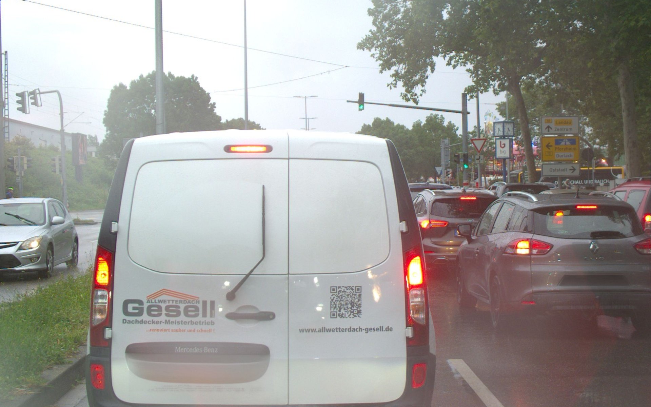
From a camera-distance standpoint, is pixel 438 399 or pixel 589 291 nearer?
pixel 438 399

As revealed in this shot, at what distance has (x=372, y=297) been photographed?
5499 mm

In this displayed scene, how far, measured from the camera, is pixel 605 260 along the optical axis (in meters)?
11.3

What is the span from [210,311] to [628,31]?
29.0 metres

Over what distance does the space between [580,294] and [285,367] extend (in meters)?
6.43

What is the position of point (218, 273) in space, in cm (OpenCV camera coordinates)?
(-50, 35, 549)

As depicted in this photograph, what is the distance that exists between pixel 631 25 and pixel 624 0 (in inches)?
35.5

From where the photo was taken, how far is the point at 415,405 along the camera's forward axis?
5.47 m

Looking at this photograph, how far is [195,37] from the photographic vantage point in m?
5.58

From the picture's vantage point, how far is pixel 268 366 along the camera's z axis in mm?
5464

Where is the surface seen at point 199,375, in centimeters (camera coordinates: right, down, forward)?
(-58, 82, 546)

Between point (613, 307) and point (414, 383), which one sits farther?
point (613, 307)

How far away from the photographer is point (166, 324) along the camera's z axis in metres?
5.47

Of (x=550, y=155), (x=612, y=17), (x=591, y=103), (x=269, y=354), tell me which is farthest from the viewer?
(x=591, y=103)

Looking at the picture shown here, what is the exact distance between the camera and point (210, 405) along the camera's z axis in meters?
5.45

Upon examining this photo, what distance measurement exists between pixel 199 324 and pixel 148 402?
17.4 inches

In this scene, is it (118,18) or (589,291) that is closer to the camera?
(118,18)

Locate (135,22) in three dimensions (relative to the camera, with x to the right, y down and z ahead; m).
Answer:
(-0.89, -0.83, 5.50)

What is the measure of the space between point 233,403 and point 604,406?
672 centimetres

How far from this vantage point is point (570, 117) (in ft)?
143

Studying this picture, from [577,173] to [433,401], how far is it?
3901cm

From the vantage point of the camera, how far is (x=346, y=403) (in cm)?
548

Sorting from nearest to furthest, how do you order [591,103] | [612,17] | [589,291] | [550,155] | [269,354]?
[269,354] → [589,291] → [612,17] → [550,155] → [591,103]
